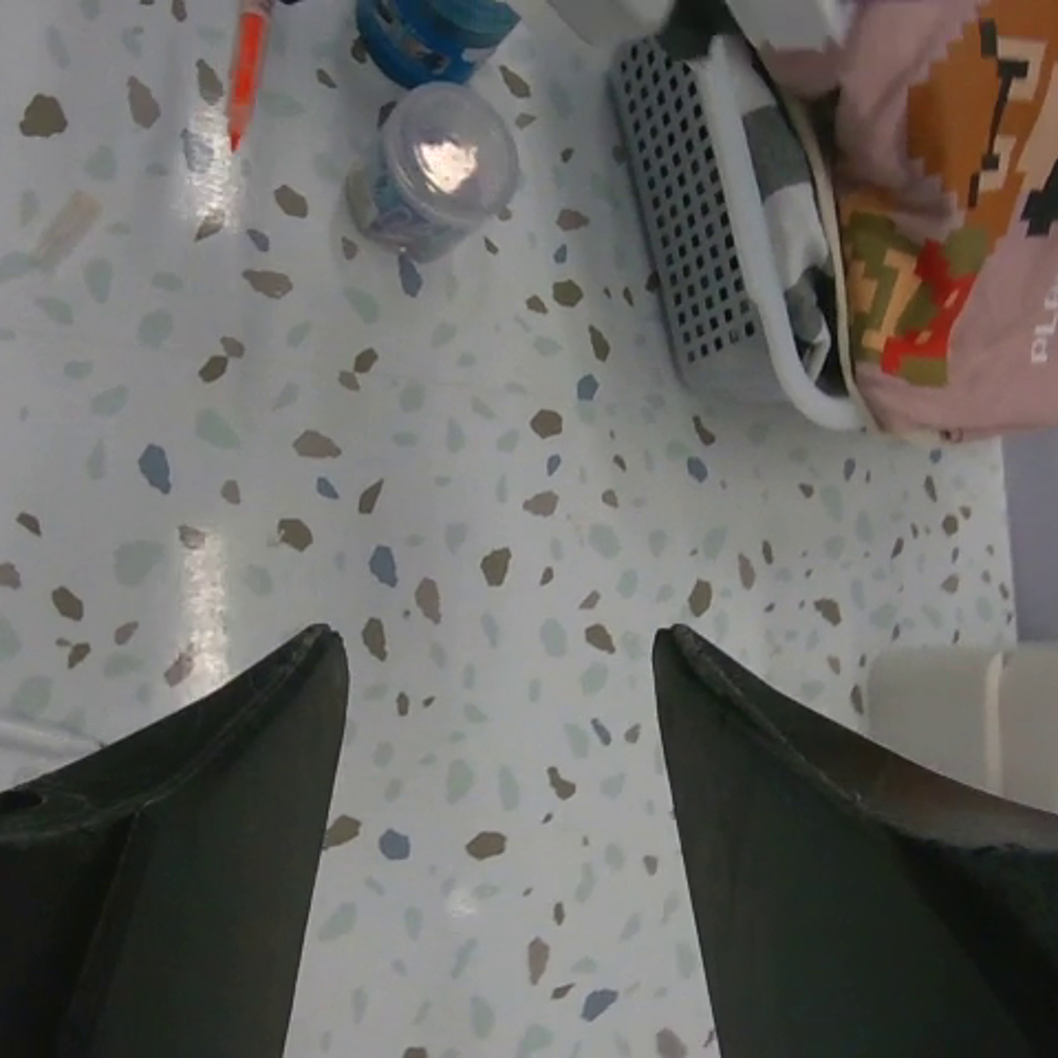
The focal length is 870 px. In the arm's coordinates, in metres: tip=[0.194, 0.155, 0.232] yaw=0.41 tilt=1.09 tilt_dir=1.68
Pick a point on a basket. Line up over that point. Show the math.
Basket: at (686, 137)
Going straight down, the gripper lands at: (222, 651)
Error right in the image ≈ 0.189 m
Error up in the image ≈ 0.243 m
Image right, in the arm's axes = (cos(yaw), sin(yaw)) = (cos(0.41), sin(0.41)) = (0.917, 0.399)
Image up, in the arm's axes = (-sin(yaw), cos(yaw)) = (-0.399, 0.917)
Move = error right * image right + error up * image up = 0.189 * (0.917, 0.399) + 0.243 * (-0.399, 0.917) = (0.076, 0.298) m
New position = tip + move = (0.194, 0.155) + (0.076, 0.298) = (0.270, 0.453) m
Length of the move = sqrt(0.076^2 + 0.298^2) = 0.308 m
Already lined up (within 0.02 m)? 0.308 >= 0.02, so no
